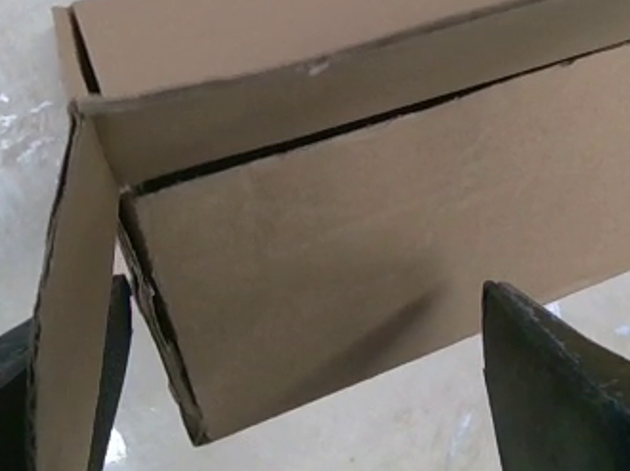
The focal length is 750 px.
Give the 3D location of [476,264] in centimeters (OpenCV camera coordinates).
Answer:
(3.6, 0.6, 16.8)

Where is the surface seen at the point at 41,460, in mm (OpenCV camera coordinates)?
(-38, 31, 106)

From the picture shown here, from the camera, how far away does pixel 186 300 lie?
146mm

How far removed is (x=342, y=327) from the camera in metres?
0.161

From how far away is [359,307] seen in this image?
0.529ft

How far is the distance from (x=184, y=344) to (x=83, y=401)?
2.8 centimetres

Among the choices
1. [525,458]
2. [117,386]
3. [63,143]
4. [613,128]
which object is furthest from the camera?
[63,143]

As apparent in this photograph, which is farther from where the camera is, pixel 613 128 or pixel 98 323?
pixel 613 128

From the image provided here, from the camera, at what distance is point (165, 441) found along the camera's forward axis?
12.92 inches

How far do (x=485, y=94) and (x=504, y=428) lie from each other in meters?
0.068

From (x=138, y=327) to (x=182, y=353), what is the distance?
0.179m

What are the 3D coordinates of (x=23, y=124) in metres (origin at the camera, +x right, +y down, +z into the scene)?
(-0.117, -0.045, 0.300)

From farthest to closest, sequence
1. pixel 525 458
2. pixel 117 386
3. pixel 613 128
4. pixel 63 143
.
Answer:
pixel 63 143, pixel 613 128, pixel 117 386, pixel 525 458

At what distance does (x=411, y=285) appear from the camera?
0.539 feet

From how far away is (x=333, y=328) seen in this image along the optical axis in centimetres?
16.0

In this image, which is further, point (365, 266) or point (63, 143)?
point (63, 143)

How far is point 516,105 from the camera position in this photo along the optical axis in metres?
0.157

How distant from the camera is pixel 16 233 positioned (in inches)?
11.98

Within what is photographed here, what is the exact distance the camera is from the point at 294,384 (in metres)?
0.160

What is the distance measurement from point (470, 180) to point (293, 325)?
49 mm

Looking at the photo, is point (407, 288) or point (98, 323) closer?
point (98, 323)

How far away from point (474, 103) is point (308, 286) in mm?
52
